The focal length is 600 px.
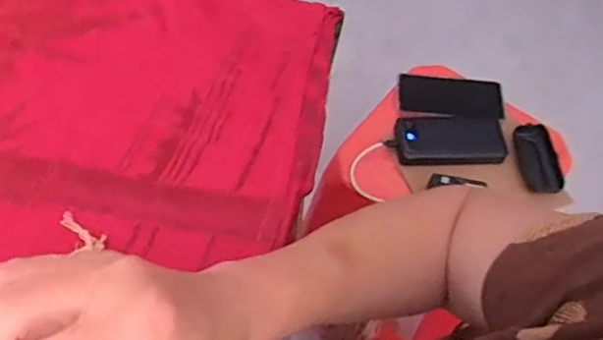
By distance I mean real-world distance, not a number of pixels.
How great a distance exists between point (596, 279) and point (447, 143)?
584 mm

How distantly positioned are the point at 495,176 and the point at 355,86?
77.8cm

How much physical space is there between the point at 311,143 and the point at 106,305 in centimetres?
26.7

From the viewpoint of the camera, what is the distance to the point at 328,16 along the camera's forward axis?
53.5 cm

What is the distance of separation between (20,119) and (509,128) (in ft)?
2.24

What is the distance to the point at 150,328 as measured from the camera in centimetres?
23.5

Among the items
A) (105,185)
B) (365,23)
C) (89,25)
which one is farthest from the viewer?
(365,23)

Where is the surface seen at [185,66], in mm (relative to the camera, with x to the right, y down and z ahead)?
(-96, -86, 494)

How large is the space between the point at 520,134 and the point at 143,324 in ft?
2.51

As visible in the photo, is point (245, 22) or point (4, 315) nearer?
point (4, 315)

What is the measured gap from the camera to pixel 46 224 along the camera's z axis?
16.34 inches

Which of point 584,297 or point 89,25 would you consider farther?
point 89,25

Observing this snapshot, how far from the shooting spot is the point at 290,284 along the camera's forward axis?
0.32 meters

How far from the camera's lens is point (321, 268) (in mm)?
340

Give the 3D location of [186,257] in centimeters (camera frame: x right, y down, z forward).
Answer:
(-7.9, 6.0, 40.6)

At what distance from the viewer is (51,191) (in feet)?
1.41

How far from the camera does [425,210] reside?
0.40m

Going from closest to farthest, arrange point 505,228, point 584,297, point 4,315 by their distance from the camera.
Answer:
point 4,315 → point 584,297 → point 505,228

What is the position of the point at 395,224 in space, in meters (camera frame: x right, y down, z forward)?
(0.062, 0.036, 0.391)

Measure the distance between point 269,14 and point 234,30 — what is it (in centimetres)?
3.9

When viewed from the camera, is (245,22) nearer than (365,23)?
Yes

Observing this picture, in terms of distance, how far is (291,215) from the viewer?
43.5 centimetres

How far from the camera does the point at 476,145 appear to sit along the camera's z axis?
0.86m
